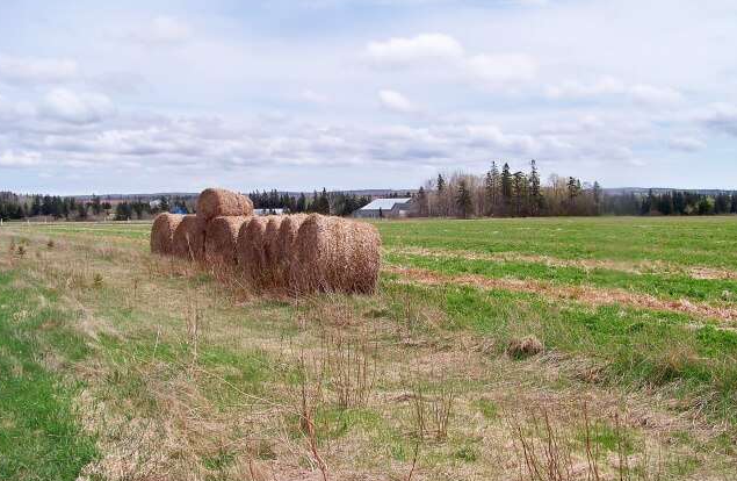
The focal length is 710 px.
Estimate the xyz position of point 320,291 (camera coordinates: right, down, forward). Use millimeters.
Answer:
(-1064, 1129, 15921)

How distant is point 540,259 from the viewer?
2471cm

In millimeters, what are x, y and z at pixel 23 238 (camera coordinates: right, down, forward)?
(-20267, -101, 41893)

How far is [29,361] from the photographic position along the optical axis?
8.82 m

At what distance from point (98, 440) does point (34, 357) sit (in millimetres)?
3395

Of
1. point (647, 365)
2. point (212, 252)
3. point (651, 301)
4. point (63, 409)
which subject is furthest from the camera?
point (212, 252)

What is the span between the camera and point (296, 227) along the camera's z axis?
712 inches

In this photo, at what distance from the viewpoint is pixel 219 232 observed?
23.5 meters

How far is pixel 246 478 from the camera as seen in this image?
17.7 feet

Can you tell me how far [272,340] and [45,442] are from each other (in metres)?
5.15

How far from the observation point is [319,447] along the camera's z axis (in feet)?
20.1

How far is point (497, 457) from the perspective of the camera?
600 cm

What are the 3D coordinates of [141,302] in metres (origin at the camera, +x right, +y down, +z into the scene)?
(-4.87, 1.33, 15.26)

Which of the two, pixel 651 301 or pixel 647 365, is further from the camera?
pixel 651 301

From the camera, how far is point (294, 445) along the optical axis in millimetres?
6040

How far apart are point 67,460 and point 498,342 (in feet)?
19.8

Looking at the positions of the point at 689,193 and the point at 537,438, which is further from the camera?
the point at 689,193

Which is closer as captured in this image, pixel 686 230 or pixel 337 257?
pixel 337 257

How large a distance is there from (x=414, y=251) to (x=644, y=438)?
24.3 metres

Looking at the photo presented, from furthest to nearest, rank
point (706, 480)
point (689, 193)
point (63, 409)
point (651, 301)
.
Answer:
point (651, 301) → point (689, 193) → point (63, 409) → point (706, 480)

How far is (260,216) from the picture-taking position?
21.6 m

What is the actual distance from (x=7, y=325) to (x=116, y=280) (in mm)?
8329

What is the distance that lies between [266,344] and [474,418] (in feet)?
15.1
